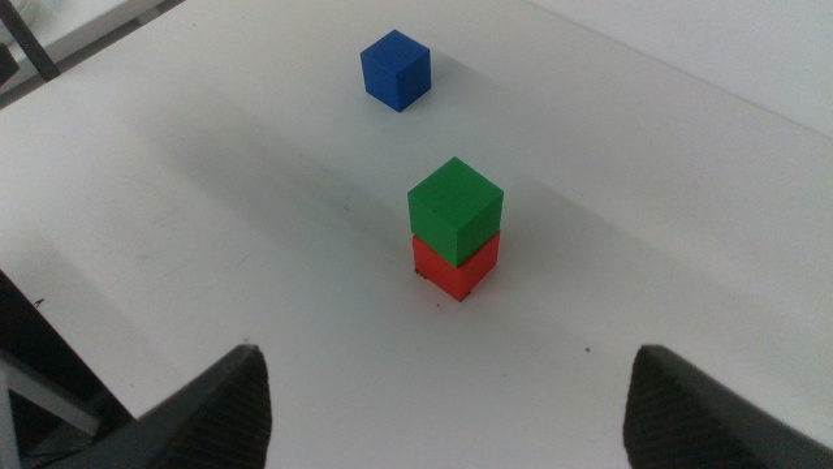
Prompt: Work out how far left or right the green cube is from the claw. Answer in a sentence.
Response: Seen from the wrist camera, the green cube is offset from the fingertips by 19 mm to the right.

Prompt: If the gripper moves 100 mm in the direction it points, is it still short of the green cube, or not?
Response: yes

